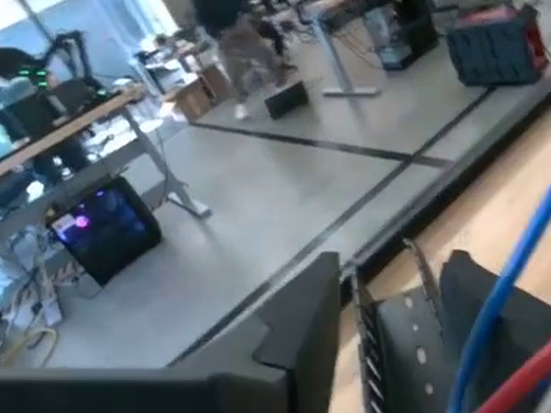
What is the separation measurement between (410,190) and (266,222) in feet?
2.675

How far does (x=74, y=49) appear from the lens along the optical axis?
2980mm

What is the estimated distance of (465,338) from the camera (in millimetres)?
84

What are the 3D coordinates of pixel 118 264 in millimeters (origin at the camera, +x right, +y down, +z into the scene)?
(-882, 329, 2848)

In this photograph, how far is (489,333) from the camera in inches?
2.82

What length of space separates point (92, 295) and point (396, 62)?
266.7 centimetres

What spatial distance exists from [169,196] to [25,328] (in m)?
1.192

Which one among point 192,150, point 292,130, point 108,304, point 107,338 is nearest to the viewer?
point 107,338

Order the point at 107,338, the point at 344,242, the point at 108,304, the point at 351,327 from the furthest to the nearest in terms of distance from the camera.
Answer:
the point at 108,304, the point at 107,338, the point at 344,242, the point at 351,327

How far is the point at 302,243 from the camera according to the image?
2.184 metres

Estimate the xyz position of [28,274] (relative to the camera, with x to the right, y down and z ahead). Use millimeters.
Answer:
(-1462, 404, 3052)

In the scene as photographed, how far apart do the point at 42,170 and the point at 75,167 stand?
0.519ft

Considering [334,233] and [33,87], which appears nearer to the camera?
[334,233]

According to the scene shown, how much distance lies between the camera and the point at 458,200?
0.400m

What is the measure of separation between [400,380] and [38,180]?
2827mm

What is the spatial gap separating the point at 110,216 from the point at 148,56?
1850 millimetres

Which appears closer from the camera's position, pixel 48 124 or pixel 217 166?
pixel 48 124

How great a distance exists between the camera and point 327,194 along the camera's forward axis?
2.457 meters

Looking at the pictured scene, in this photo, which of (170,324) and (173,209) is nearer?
(170,324)

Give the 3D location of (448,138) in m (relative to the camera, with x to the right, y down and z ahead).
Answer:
(0.898, -0.351, 2.316)

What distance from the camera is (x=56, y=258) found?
3.001m

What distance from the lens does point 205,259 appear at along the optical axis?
252.3 cm

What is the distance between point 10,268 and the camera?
3.034 meters
